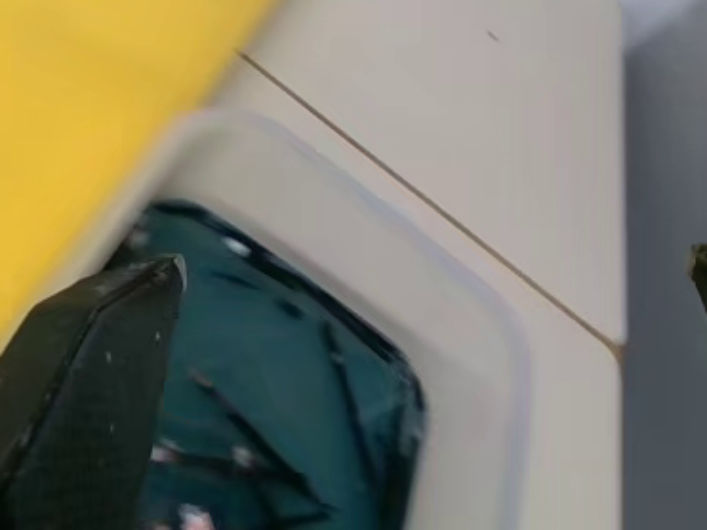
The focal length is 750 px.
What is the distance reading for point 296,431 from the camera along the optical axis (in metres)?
0.25

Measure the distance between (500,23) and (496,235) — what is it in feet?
0.68

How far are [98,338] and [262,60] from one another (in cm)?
28.6

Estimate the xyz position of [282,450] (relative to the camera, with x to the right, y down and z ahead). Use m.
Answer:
(-0.022, 0.058, 0.242)

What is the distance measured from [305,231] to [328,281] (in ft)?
0.07

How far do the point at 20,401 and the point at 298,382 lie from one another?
19.1cm

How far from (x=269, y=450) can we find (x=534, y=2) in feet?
1.60

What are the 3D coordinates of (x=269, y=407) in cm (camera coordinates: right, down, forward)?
(-2.7, 4.5, 24.6)

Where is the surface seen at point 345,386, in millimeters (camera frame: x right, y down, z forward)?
(-3, 42, 270)

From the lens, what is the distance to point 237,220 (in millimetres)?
267

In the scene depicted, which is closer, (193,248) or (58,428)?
(58,428)

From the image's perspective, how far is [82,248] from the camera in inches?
8.81

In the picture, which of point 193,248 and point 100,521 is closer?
point 100,521

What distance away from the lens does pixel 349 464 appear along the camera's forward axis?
0.26m

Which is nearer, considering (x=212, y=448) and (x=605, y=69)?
(x=212, y=448)

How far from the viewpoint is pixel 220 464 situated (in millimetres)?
226

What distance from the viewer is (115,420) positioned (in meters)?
0.08

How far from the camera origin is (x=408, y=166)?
390 millimetres

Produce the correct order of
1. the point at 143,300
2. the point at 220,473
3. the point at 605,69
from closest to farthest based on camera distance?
the point at 143,300
the point at 220,473
the point at 605,69

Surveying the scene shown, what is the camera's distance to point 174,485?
21.5cm

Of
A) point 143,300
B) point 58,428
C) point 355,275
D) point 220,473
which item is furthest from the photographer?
point 355,275

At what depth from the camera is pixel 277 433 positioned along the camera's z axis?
0.800ft

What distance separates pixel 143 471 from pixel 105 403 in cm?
1.6
